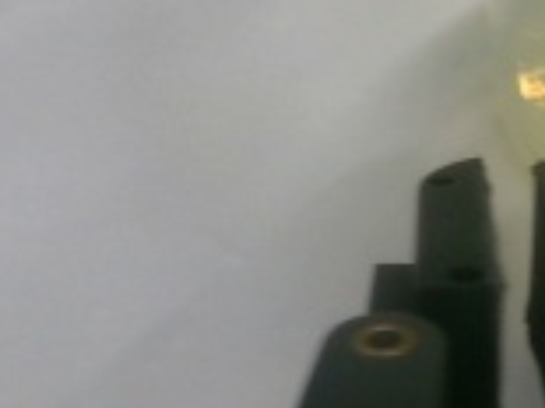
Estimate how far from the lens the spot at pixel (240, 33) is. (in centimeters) 13.7
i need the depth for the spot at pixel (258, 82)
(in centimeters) 13.3
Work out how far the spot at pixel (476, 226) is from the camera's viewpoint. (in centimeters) 9.1
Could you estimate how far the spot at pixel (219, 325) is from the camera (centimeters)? 11.6
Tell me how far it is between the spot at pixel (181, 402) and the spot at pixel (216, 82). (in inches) 2.1
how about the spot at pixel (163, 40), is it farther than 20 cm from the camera no
